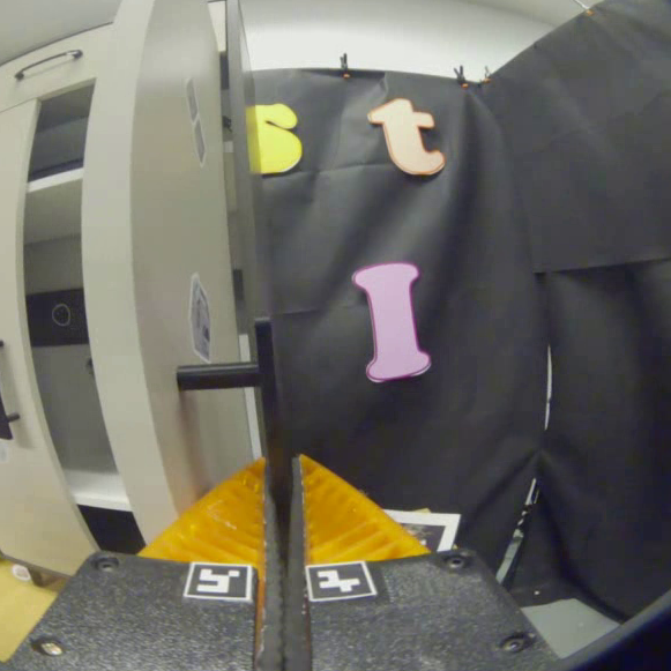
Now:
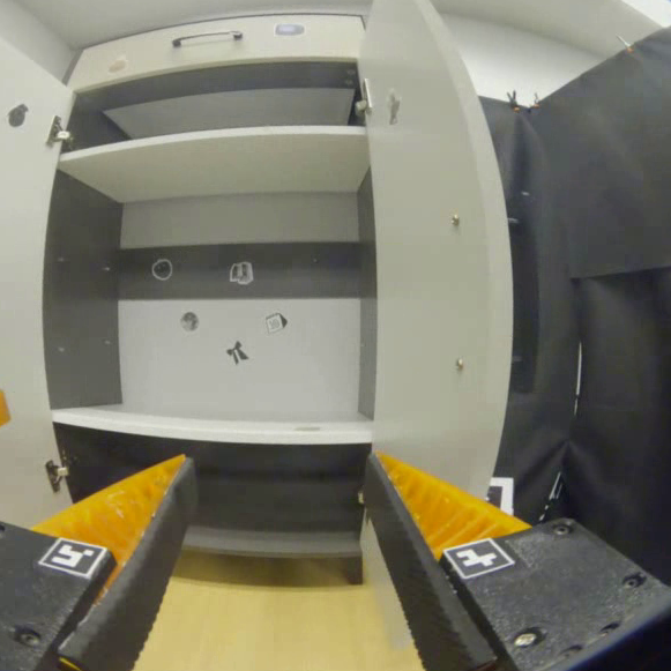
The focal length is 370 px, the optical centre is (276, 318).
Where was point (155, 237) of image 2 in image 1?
[52, 280]
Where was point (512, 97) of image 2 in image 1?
[459, 73]
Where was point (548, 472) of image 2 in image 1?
[520, 482]
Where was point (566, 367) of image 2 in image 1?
[533, 372]
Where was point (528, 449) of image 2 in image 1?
[496, 459]
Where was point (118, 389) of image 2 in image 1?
hidden
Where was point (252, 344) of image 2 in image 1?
hidden
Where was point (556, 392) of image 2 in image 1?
[523, 399]
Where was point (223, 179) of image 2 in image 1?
hidden
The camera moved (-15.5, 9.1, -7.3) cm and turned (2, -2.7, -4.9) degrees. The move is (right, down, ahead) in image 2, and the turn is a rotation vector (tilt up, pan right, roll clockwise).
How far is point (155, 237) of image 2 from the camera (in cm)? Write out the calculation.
Same point in image 1: (52, 280)
Lens distortion: too large to triangulate
Estimated depth ~ 72.3 cm
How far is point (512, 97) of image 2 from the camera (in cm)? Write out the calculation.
Same point in image 1: (459, 73)
Lens distortion: too large to triangulate
Estimated depth ~ 91.0 cm
